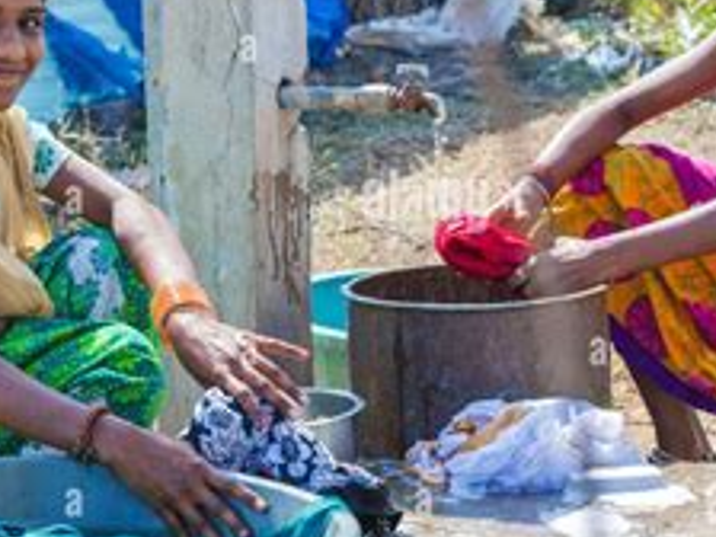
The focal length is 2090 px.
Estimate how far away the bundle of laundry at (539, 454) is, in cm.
327.5
